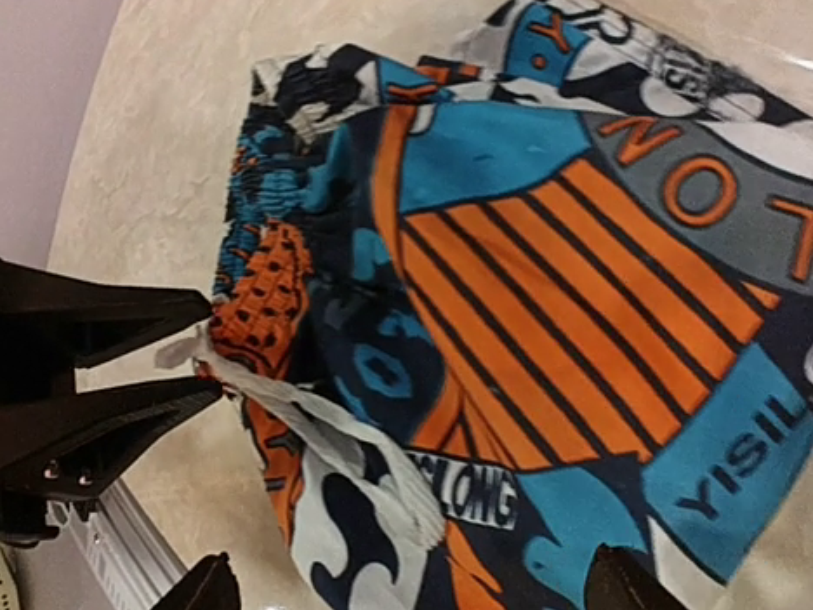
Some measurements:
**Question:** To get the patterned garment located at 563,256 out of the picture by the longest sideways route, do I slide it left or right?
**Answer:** Left.

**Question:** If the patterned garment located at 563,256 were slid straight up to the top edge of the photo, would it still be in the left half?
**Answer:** No.

